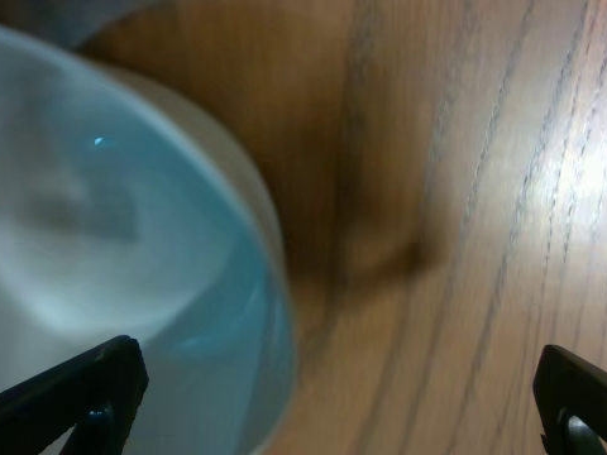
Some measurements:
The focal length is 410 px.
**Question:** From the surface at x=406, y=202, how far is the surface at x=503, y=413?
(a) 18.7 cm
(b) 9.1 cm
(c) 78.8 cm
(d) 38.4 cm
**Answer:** (b)

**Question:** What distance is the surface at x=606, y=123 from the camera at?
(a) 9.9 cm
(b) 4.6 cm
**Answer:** (a)

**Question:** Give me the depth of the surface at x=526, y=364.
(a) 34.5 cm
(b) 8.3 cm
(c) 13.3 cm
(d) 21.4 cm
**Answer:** (c)

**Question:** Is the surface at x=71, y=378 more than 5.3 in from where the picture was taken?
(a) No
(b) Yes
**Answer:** (a)

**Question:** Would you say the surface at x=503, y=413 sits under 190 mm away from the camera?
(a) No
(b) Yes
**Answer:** (b)

